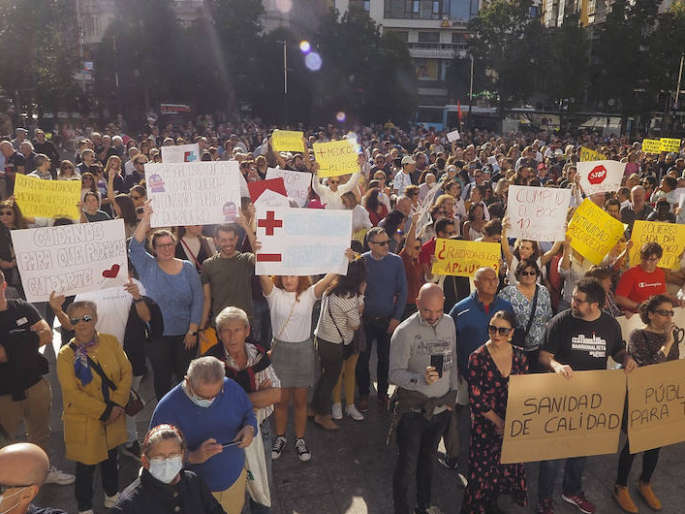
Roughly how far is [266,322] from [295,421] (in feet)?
3.87

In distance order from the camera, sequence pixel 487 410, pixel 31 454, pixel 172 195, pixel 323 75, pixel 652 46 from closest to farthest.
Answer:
pixel 31 454 → pixel 487 410 → pixel 172 195 → pixel 652 46 → pixel 323 75

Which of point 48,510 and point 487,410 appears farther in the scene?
point 487,410

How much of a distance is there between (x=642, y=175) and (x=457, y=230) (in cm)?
899

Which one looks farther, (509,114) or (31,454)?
(509,114)

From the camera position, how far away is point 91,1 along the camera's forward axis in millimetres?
65471

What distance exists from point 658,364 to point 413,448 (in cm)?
204

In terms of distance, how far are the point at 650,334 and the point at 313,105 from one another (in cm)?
4356

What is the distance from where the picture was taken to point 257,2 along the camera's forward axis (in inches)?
1678

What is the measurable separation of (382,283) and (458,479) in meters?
2.00

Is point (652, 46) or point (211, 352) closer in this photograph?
point (211, 352)

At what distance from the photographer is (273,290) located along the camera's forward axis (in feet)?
19.3

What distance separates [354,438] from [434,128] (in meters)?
43.3

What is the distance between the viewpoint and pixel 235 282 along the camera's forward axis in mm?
6340

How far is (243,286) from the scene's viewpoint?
6356 mm

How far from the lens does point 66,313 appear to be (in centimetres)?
520

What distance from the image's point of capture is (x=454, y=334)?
4.89 metres

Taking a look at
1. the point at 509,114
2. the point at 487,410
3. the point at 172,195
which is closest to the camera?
the point at 487,410

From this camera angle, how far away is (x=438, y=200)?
8121 millimetres

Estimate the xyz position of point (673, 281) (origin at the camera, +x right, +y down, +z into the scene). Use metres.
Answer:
(3.74, 0.28, 6.82)

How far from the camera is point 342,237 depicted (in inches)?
237

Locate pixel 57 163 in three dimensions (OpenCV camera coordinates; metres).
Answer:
(-7.78, -2.60, 18.51)

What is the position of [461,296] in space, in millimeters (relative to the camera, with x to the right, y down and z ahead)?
(1342, 433, 6966)
